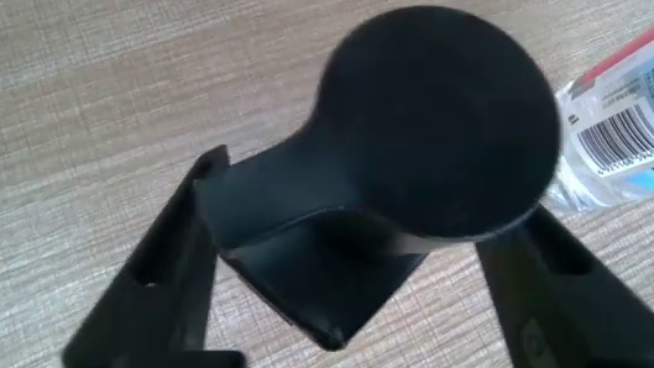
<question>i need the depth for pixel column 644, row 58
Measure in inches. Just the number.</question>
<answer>5.2</answer>
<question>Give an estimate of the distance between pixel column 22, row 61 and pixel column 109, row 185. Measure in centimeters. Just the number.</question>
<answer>7.5</answer>
